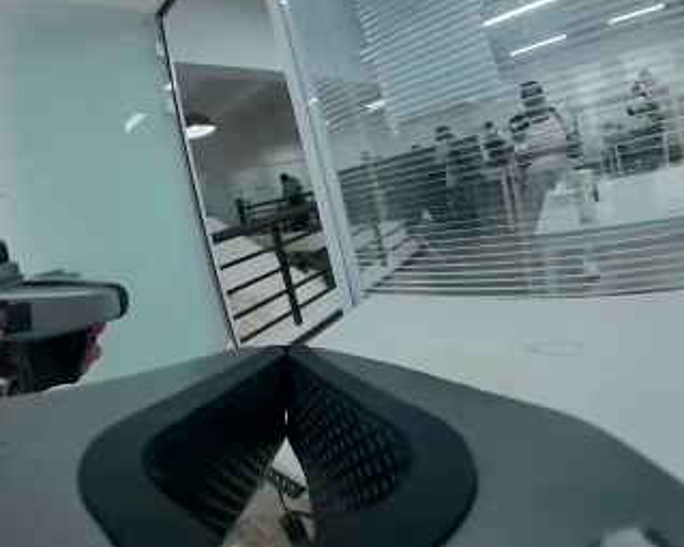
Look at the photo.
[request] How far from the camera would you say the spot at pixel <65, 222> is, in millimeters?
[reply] 1140 millimeters
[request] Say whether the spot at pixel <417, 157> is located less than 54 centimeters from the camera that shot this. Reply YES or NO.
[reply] NO
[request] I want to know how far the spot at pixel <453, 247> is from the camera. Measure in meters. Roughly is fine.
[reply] 0.85 meters
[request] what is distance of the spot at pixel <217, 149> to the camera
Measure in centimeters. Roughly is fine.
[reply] 282 centimeters
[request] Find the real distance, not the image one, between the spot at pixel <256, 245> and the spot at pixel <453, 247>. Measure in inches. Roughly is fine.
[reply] 74 inches
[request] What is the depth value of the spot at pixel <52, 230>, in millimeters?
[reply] 1104 millimeters
